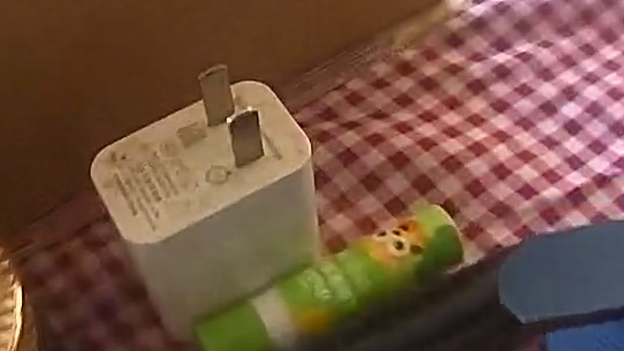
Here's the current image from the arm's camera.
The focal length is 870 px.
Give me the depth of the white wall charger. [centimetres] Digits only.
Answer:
16.2
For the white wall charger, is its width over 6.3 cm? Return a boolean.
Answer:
False
